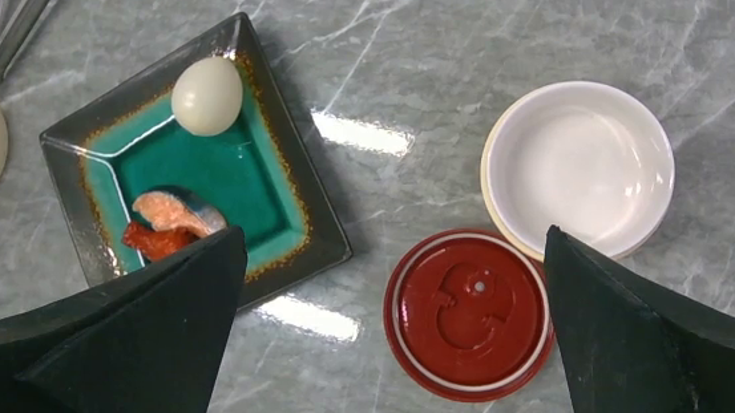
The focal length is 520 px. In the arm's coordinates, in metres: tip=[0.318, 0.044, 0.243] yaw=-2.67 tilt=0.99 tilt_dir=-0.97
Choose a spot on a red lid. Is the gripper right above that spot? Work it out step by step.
Red lid: pixel (467, 315)
Spot straight below the gripper: (468, 236)
Error right in the picture ≈ -0.001 m
Error up in the picture ≈ -0.055 m
Picture right, in the arm's axes = (cos(yaw), sin(yaw)) = (cos(-2.67), sin(-2.67)) = (-0.891, -0.454)
Picture up, in the arm's axes = (-sin(yaw), cos(yaw)) = (0.454, -0.891)
Move = error right * picture right + error up * picture up = -0.001 * (-0.891, -0.454) + (-0.055) * (0.454, -0.891) = (-0.024, 0.049) m
Goal = tip + move = (0.318, 0.044) + (-0.024, 0.049) = (0.294, 0.093) m
Distance to move = sqrt((-0.024)^2 + 0.049^2) = 0.055 m
Lined up (within 0.02 m)? 0.055 >= 0.02, so no
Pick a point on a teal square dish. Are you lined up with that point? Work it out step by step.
Teal square dish: pixel (121, 146)
Spot straight below the gripper: (468, 236)
Error right in the picture ≈ -0.281 m
Error up in the picture ≈ 0.070 m
Picture right, in the arm's axes = (cos(yaw), sin(yaw)) = (cos(-2.67), sin(-2.67)) = (-0.891, -0.454)
Picture up, in the arm's axes = (-sin(yaw), cos(yaw)) = (0.454, -0.891)
Move = error right * picture right + error up * picture up = -0.281 * (-0.891, -0.454) + 0.070 * (0.454, -0.891) = (0.282, 0.065) m
Goal = tip + move = (0.318, 0.044) + (0.282, 0.065) = (0.600, 0.109) m
Distance to move = sqrt(0.282^2 + 0.065^2) = 0.289 m
Lined up (within 0.02 m)? 0.289 >= 0.02, so no
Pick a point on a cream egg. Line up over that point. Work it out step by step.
Cream egg: pixel (209, 89)
Spot straight below the gripper: (468, 236)
Error right in the picture ≈ -0.180 m
Error up in the picture ≈ 0.103 m
Picture right, in the arm's axes = (cos(yaw), sin(yaw)) = (cos(-2.67), sin(-2.67)) = (-0.891, -0.454)
Picture up, in the arm's axes = (-sin(yaw), cos(yaw)) = (0.454, -0.891)
Move = error right * picture right + error up * picture up = -0.180 * (-0.891, -0.454) + 0.103 * (0.454, -0.891) = (0.207, -0.010) m
Goal = tip + move = (0.318, 0.044) + (0.207, -0.010) = (0.525, 0.034) m
Distance to move = sqrt(0.207^2 + (-0.010)^2) = 0.207 m
Lined up already (within 0.02 m)? 0.207 >= 0.02, so no
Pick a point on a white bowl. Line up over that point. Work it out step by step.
White bowl: pixel (578, 158)
Spot straight below the gripper: (468, 236)
Error right in the picture ≈ 0.075 m
Error up in the picture ≈ 0.053 m
Picture right, in the arm's axes = (cos(yaw), sin(yaw)) = (cos(-2.67), sin(-2.67)) = (-0.891, -0.454)
Picture up, in the arm's axes = (-sin(yaw), cos(yaw)) = (0.454, -0.891)
Move = error right * picture right + error up * picture up = 0.075 * (-0.891, -0.454) + 0.053 * (0.454, -0.891) = (-0.043, -0.081) m
Goal = tip + move = (0.318, 0.044) + (-0.043, -0.081) = (0.275, -0.037) m
Distance to move = sqrt((-0.043)^2 + (-0.081)^2) = 0.092 m
Lined up already (within 0.02 m)? 0.092 >= 0.02, so no
